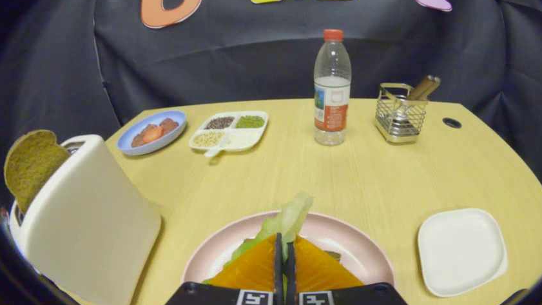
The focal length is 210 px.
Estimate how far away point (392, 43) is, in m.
0.581
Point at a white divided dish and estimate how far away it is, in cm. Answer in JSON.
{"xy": [240, 138], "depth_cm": 41.3}
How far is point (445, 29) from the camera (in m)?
0.492
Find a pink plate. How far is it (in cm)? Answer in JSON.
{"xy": [331, 233], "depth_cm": 20.6}
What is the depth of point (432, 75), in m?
0.628
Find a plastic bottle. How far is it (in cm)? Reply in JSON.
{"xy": [331, 71], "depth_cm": 30.7}
